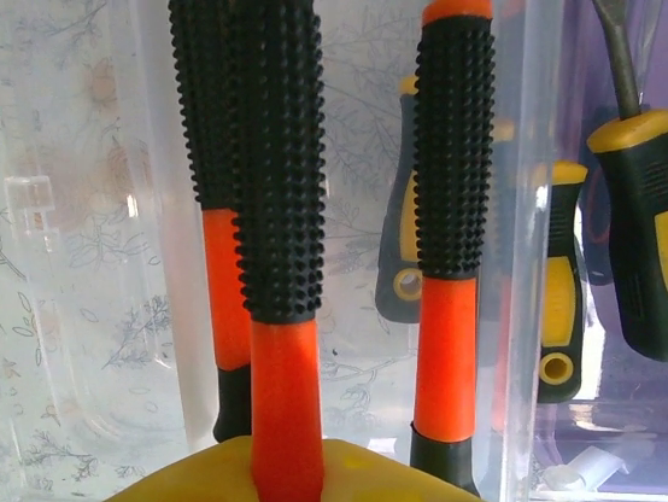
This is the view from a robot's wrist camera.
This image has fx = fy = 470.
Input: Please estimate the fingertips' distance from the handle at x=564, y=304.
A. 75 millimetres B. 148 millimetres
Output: A.
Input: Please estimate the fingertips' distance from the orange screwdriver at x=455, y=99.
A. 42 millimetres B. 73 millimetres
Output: B.
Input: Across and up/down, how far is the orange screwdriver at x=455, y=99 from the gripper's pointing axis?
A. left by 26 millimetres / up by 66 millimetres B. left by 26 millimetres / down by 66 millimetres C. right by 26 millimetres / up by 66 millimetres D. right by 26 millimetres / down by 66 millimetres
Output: C.
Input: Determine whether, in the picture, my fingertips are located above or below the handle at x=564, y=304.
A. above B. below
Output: B.
